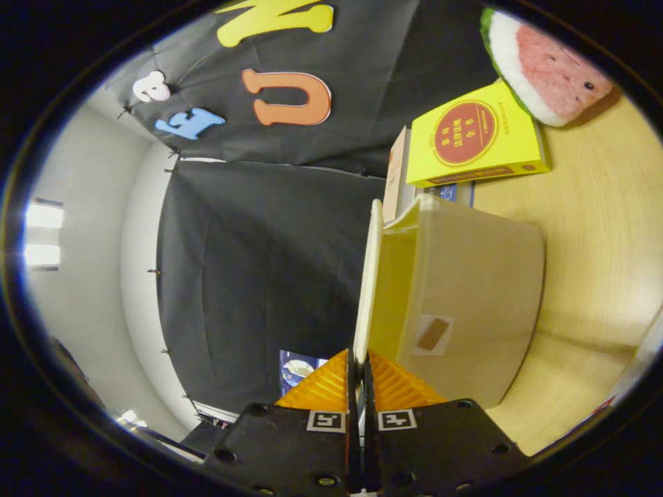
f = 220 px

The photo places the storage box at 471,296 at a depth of 145 mm.
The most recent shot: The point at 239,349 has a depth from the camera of 1140 mm.
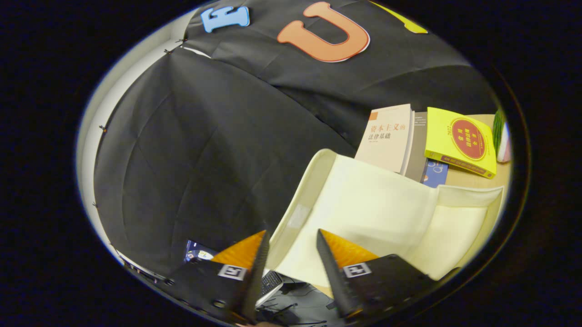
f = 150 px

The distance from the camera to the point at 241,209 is 723 mm.
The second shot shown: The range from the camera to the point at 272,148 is 716 mm.
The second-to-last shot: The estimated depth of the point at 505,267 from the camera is 150 mm.
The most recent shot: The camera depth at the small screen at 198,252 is 542 mm.
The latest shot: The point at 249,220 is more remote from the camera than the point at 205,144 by 127 mm.
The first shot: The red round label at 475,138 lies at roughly 227 mm from the camera.
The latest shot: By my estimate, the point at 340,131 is 801 mm from the camera.
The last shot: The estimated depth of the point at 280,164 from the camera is 742 mm.
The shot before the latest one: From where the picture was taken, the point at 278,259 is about 1086 mm away.
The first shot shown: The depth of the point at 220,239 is 1121 mm.
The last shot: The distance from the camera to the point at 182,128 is 559 mm.
